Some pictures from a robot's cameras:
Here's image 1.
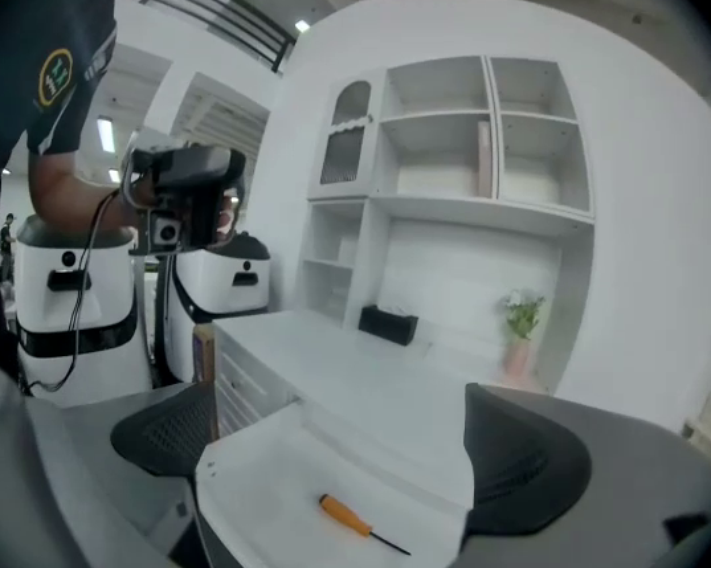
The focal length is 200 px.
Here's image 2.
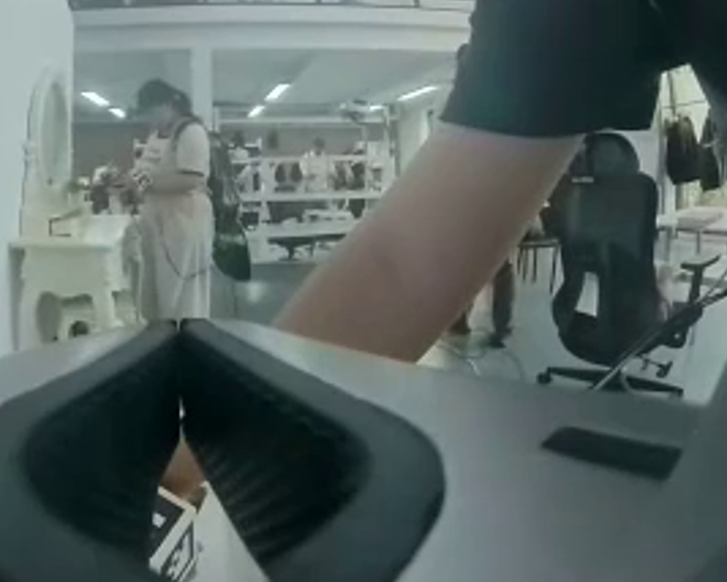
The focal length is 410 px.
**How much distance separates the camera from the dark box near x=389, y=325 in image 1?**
0.712 m

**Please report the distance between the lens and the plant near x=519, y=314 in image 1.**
0.554 m

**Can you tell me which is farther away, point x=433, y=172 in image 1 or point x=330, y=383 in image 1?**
point x=433, y=172 in image 1

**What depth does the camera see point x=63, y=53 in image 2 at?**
1.930 m

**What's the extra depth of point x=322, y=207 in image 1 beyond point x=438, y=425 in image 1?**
0.519 m

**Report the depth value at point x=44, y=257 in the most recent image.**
1.424 m

